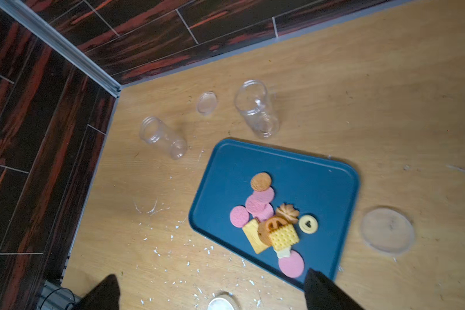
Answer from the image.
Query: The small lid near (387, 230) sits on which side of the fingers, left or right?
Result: Right.
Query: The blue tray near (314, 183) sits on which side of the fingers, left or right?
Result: Right.
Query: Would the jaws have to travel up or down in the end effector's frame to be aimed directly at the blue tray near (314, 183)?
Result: Down.
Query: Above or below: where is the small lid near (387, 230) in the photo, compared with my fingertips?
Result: Above.
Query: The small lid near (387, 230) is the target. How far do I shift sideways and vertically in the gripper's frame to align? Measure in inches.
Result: Right by 10.8in and down by 4.8in.
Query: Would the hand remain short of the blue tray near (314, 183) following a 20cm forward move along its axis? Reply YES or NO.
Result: YES.
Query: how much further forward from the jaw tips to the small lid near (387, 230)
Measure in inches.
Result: 6.8in.
